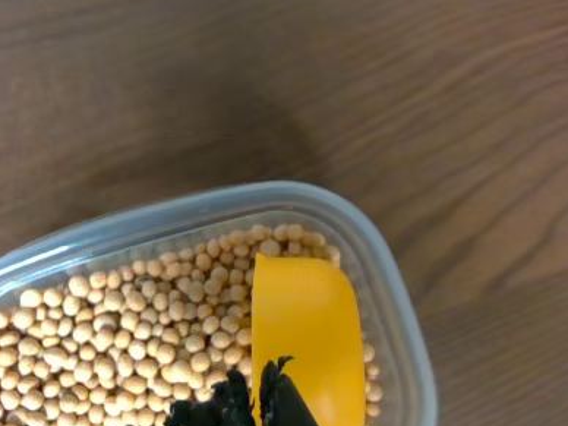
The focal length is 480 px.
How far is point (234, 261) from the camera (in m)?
0.18
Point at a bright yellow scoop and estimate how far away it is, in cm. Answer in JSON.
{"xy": [306, 318], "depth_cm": 12.9}
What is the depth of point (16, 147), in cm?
23.1
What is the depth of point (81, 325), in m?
0.17
